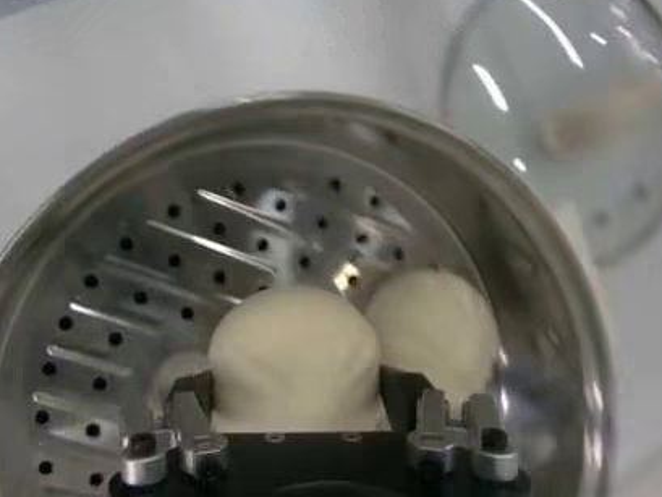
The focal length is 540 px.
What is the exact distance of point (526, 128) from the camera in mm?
509

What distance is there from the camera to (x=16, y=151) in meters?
0.359

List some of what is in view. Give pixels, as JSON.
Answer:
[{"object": "baozi", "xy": [293, 355]}]

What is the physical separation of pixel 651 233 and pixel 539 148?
154mm

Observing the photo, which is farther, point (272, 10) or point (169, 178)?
point (272, 10)

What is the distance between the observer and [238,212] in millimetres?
271

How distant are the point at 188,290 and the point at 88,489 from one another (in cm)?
10.6

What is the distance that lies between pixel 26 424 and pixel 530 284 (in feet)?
0.839

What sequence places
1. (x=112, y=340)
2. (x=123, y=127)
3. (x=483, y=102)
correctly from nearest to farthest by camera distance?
1. (x=112, y=340)
2. (x=123, y=127)
3. (x=483, y=102)

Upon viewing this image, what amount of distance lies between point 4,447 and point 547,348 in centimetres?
27.0

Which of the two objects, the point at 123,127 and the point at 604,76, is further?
the point at 604,76

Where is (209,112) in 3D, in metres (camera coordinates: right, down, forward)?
(-0.045, -0.050, 0.196)

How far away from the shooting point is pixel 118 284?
24.7 centimetres

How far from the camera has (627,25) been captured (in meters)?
0.552

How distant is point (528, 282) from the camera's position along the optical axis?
28.9 cm

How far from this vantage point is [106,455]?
24.6 centimetres

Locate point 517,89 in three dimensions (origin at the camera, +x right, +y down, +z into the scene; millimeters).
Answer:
(166, -143, 506)

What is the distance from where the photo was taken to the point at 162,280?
0.255 meters
